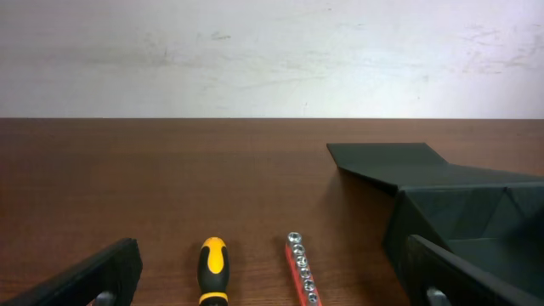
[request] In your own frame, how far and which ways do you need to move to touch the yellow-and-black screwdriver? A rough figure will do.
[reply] The end effector reaches the yellow-and-black screwdriver with its fingertips after moving 6 cm left, 14 cm down and 11 cm forward.
